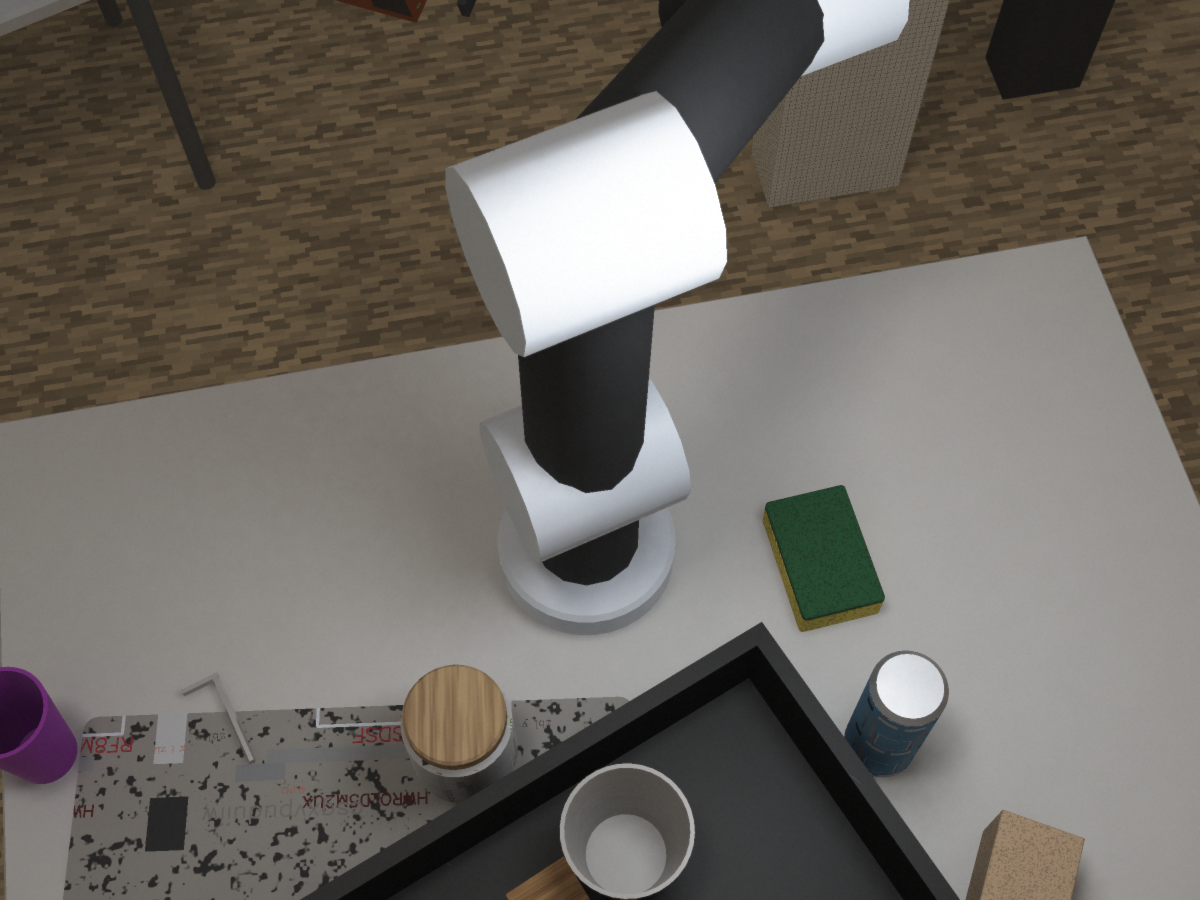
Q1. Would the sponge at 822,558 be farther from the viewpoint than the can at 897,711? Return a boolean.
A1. true

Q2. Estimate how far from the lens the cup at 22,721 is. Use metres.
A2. 1.13 meters

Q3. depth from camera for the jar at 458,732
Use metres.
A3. 1.04 meters

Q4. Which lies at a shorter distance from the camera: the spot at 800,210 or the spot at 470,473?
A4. the spot at 470,473

